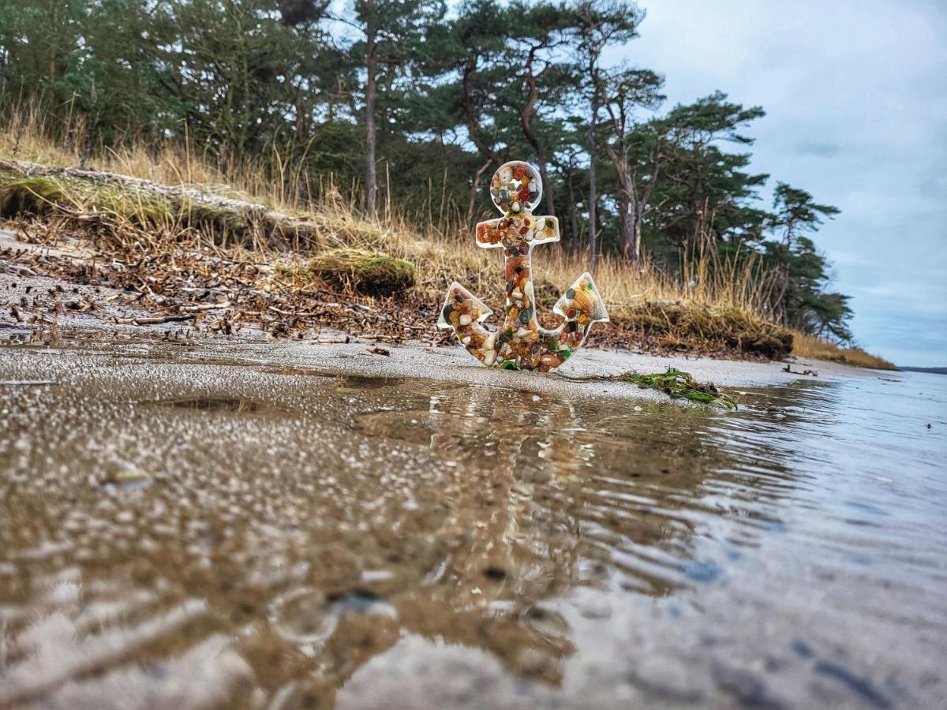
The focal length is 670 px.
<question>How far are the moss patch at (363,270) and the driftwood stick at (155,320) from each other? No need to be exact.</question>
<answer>It's about 1.1 m.</answer>
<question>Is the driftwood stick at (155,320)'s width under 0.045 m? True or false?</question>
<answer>true</answer>
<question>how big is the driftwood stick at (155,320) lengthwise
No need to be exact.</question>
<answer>0.2 m or so.</answer>
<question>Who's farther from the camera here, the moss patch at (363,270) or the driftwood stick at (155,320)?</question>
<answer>The more distant is the moss patch.</answer>
